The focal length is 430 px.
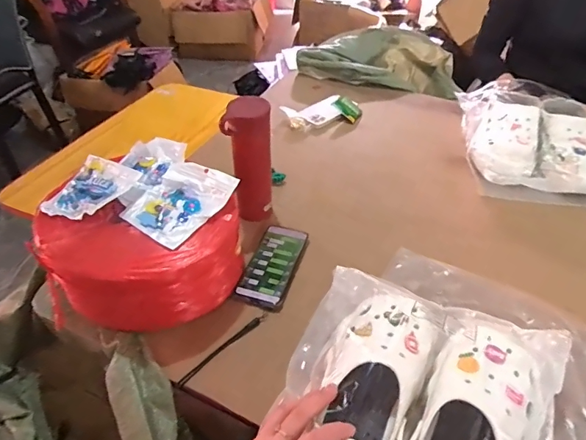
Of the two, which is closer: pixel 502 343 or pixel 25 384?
pixel 502 343

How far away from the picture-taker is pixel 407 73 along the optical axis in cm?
151.1

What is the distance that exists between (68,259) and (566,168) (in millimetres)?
892

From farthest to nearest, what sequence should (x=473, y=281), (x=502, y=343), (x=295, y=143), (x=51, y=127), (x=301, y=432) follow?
1. (x=51, y=127)
2. (x=295, y=143)
3. (x=473, y=281)
4. (x=502, y=343)
5. (x=301, y=432)

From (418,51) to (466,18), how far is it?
1.103 m

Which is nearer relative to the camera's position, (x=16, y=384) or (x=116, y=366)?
(x=116, y=366)

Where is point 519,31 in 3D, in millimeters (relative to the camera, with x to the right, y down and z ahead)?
(645, -537, 1217)

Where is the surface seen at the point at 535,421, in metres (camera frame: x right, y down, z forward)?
(0.267, 0.222, 0.471)

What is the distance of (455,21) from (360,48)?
126.5 centimetres

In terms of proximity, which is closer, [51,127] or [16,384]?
[16,384]

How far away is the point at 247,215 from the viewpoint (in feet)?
2.470

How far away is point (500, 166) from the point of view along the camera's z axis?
0.854m

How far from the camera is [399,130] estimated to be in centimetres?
105.3

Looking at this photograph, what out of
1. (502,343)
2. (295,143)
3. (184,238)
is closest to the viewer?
(502,343)

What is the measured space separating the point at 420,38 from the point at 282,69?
48.8 cm

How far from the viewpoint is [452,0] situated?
7.492ft

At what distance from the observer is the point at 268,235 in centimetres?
74.8

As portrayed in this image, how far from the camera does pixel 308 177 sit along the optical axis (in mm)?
883

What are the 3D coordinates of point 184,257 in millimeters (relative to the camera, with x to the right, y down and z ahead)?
(-143, 49, 559)

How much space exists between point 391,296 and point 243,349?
0.215 meters

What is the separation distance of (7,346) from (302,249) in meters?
0.555

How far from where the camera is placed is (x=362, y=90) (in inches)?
49.53

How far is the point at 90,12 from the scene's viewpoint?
2.327m
